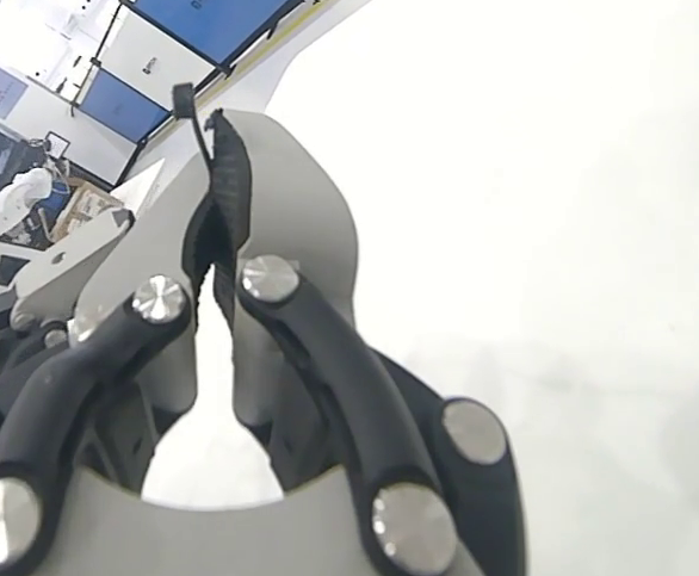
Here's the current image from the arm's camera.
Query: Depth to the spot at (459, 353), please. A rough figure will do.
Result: 29 centimeters.
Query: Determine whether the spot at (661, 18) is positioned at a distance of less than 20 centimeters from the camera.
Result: Nope.
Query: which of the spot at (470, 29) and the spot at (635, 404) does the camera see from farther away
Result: The spot at (470, 29).
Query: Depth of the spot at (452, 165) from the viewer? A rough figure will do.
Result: 35 centimeters.
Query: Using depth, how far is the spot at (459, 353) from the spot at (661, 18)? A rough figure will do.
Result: 19 centimeters.
